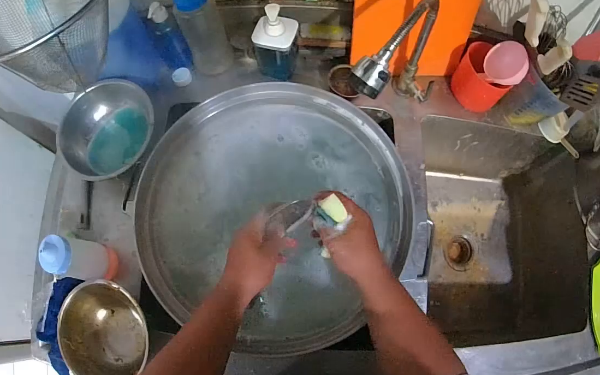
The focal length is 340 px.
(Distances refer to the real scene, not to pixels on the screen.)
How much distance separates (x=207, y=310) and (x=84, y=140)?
45.2cm

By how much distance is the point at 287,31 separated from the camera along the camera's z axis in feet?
1.838

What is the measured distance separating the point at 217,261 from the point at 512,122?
68.9 centimetres

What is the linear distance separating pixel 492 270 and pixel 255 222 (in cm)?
74.2

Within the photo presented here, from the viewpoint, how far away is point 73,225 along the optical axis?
558 mm

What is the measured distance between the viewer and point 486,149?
2.535 feet

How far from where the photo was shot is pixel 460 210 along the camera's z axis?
2.942ft

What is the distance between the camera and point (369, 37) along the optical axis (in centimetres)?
56.0

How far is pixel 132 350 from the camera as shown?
1.634 ft

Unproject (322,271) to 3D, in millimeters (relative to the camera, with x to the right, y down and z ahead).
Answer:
(38, 141, 552)

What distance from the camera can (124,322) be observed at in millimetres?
509

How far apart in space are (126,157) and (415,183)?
0.557 m

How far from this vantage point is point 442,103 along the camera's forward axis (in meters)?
0.668

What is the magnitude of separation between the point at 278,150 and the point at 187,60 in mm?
292

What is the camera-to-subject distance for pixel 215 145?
611mm

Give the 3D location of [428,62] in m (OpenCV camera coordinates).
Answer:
(0.300, -0.292, 0.697)

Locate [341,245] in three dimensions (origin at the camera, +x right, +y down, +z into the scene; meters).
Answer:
(0.057, 0.079, 0.449)

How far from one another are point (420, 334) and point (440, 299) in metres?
0.504
